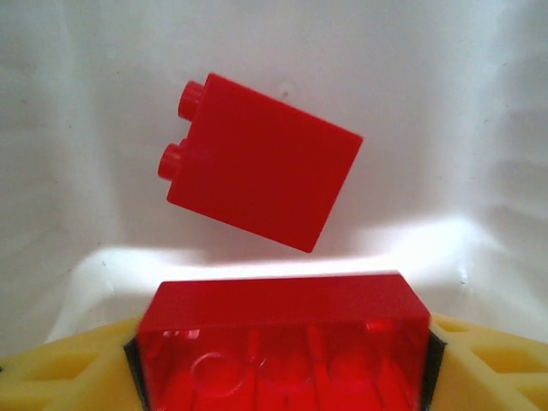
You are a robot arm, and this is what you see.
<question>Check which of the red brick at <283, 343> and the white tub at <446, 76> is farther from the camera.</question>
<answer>The white tub</answer>
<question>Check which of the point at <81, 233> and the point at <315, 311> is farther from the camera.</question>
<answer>The point at <81, 233></answer>
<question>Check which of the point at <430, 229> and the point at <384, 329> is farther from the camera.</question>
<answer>The point at <430, 229></answer>
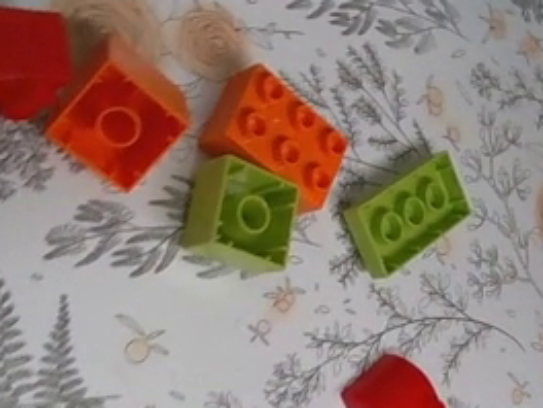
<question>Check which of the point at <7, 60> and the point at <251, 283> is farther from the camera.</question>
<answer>The point at <251, 283></answer>
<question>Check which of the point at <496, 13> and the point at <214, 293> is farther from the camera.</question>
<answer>The point at <496, 13></answer>
